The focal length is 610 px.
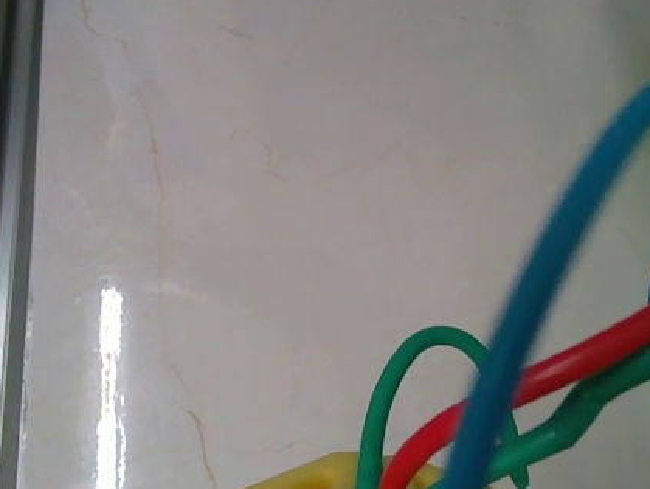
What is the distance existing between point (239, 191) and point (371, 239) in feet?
0.204

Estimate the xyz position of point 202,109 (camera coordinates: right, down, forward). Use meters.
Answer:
(-0.057, -0.063, 0.291)

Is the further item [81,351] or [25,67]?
[25,67]

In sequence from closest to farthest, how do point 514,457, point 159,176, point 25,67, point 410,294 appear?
1. point 514,457
2. point 410,294
3. point 159,176
4. point 25,67

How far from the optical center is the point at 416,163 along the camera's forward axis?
0.894 ft

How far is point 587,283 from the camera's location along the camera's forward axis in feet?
0.799

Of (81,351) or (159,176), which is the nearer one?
(81,351)

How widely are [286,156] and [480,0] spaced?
0.435 ft

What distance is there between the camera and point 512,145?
0.273m

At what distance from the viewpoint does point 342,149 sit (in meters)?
0.278

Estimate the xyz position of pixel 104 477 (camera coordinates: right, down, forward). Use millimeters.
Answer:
(-80, 85, 225)

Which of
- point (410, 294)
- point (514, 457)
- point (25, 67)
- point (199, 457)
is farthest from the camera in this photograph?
point (25, 67)

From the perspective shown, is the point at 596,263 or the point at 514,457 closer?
the point at 514,457

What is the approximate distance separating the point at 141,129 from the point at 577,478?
236 mm

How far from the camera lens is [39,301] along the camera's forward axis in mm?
256

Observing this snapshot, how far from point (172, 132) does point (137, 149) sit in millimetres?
18

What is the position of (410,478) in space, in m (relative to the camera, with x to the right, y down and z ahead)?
(0.011, 0.031, 0.078)

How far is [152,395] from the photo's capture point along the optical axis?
0.236 metres

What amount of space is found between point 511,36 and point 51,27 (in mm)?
230

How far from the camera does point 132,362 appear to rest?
24.2cm

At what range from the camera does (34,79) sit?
0.306 m

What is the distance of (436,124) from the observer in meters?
0.280

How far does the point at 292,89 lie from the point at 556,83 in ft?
0.413
